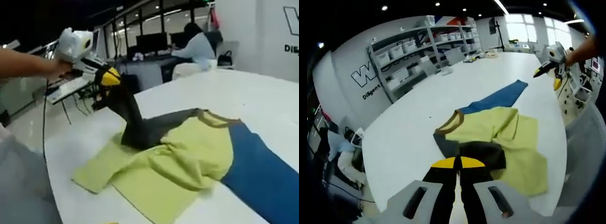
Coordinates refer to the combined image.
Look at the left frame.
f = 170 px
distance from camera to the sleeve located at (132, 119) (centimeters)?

42.2 centimeters

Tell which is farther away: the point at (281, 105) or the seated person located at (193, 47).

the seated person located at (193, 47)

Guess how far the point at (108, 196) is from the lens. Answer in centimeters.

29.6 centimeters

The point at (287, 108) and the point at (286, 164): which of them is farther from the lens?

the point at (287, 108)

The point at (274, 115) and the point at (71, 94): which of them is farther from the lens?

the point at (71, 94)

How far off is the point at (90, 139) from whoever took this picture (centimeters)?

52.9 centimeters

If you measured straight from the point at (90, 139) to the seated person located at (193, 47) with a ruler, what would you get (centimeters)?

200.9 centimeters

